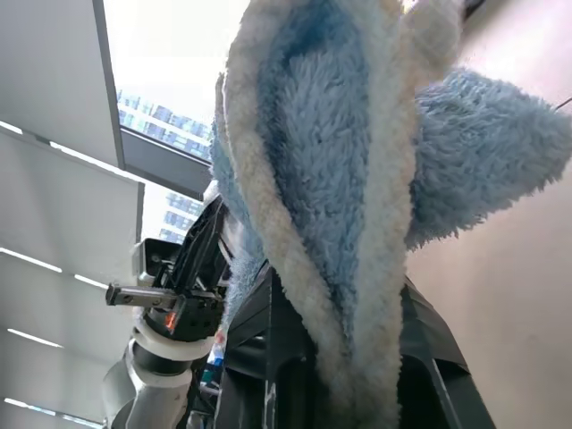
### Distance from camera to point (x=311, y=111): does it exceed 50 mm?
Yep.

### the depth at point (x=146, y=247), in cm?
Approximately 28.0 cm.

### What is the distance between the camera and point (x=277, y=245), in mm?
Approximately 61 mm.

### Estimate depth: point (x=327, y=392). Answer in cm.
Approximately 5.7 cm.

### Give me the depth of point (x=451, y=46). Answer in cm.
Approximately 6.9 cm.

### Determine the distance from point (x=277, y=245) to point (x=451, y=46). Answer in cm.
Approximately 5.2 cm.

